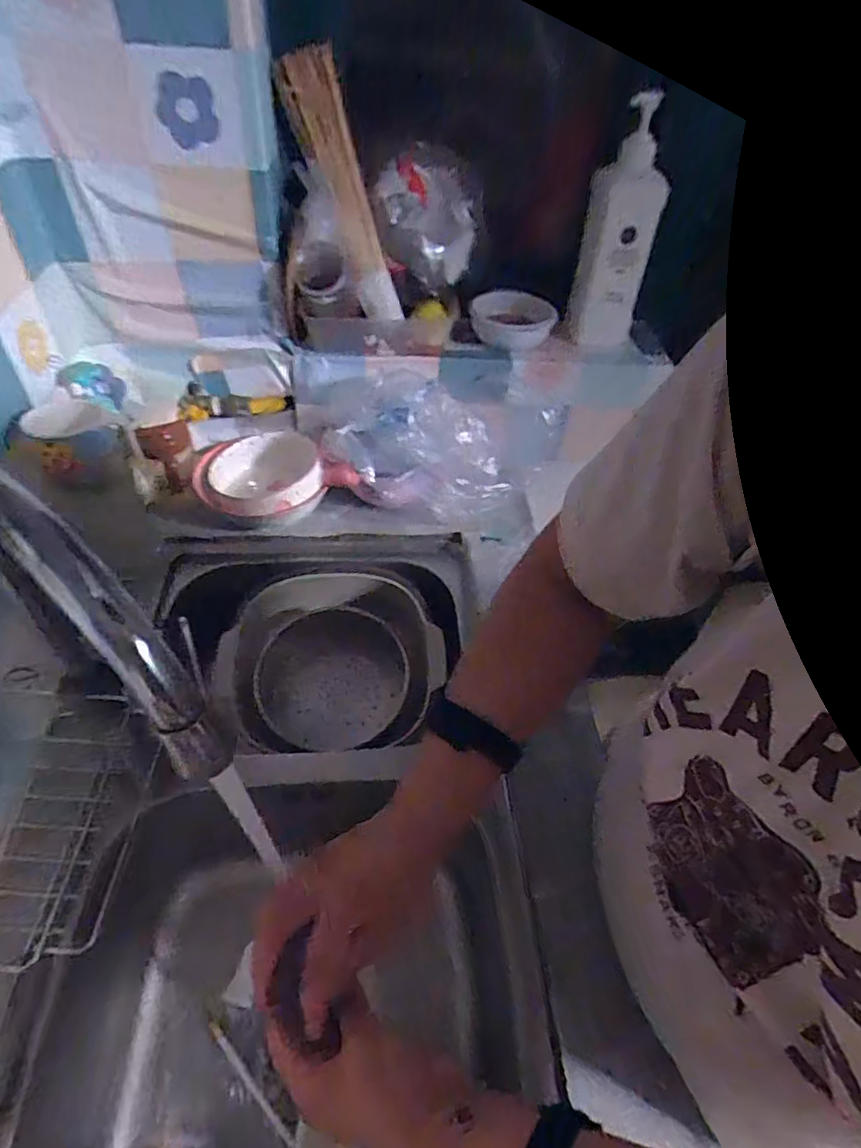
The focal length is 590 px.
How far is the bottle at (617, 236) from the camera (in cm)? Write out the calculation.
Endpoints: (655, 89), (589, 351)
True span ≈ 36.4 cm
Span in pixels = sqrt((655 - 589)^2 + (351 - 89)^2) = 270 px
Depth = focal length * true span / span in pixels = 590 * 36.4 / 270 = 79.5 cm
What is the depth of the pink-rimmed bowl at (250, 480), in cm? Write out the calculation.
Endpoints: (192, 490), (323, 461)
True span ≈ 18.5 cm
Span in pixels = sqrt((323 - 192)^2 + (490 - 461)^2) = 134 px
Depth = focal length * true span / span in pixels = 590 * 18.5 / 134 = 81.5 cm
